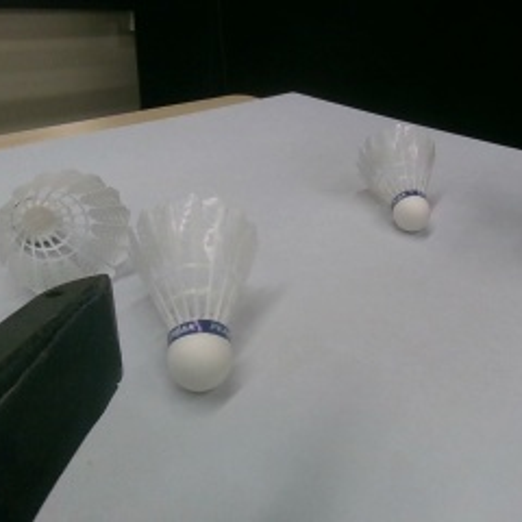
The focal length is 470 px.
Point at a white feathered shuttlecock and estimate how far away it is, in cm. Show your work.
Position in the image: (194, 249)
Edges: (169, 370), (204, 197)
Apparent span = √((204 − 169)² + (370 − 197)²) = 177 px
Physical span ≈ 7.8 cm
Depth = focal length × physical span ÷ apparent span = 470 × 7.8 ÷ 177 = 20.7 cm
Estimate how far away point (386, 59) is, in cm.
88.3
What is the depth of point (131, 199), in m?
0.334
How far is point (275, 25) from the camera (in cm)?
104.8
